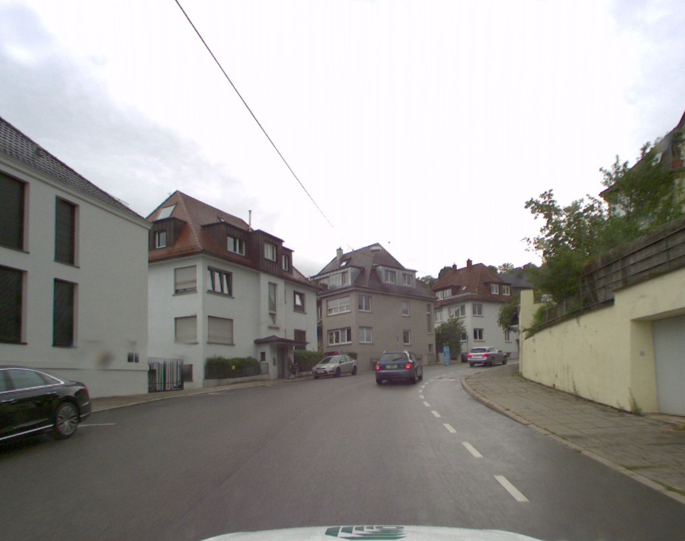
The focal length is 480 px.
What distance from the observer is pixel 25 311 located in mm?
15621

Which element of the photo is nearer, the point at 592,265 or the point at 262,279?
the point at 592,265

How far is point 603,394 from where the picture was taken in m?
10.7

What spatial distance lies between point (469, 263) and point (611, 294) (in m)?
55.4

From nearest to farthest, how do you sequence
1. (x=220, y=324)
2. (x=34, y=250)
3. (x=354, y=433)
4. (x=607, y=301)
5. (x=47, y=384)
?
1. (x=354, y=433)
2. (x=47, y=384)
3. (x=607, y=301)
4. (x=34, y=250)
5. (x=220, y=324)

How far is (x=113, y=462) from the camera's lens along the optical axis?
659cm

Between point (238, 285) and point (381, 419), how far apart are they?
23.4 m

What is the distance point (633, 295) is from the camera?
990 cm

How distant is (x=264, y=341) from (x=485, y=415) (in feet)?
77.2

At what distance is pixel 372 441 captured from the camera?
7.61 metres

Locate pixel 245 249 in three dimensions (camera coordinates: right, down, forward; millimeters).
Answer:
(-6739, -1305, 34488)

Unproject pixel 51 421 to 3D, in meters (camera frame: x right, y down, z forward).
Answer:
(-5.51, 2.83, 8.99)

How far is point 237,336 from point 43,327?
1532 centimetres

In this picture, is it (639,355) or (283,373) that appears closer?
(639,355)

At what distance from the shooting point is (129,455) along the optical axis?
708 cm

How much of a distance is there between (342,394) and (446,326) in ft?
132

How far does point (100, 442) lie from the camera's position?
8.57m

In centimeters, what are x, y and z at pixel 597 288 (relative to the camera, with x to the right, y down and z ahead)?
(646, 48, 1203)

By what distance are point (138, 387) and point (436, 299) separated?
38696 mm

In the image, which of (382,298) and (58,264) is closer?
(58,264)

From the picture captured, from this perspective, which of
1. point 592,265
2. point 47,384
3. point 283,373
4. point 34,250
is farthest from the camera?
point 283,373

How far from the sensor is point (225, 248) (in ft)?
106

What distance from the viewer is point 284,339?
105 ft
